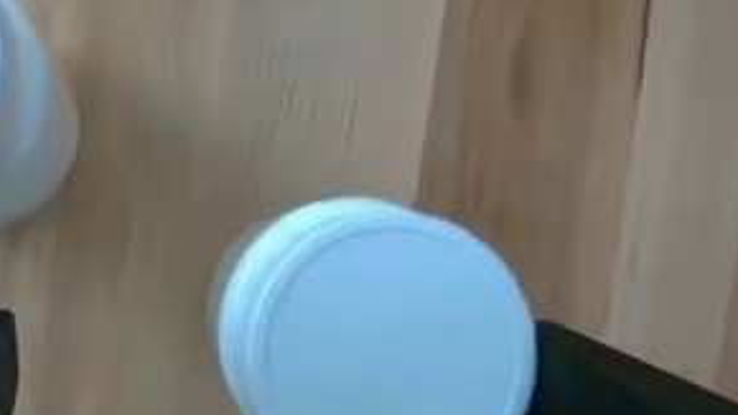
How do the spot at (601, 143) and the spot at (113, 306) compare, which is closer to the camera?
The spot at (113, 306).
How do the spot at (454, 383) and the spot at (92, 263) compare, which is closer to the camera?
The spot at (454, 383).
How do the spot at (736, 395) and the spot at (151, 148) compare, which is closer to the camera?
The spot at (151, 148).
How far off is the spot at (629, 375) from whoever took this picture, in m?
0.095 m.
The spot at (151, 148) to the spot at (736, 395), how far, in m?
0.133 m.
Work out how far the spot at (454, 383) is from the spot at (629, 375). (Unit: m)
0.019 m.
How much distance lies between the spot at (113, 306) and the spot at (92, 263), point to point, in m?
0.010 m.
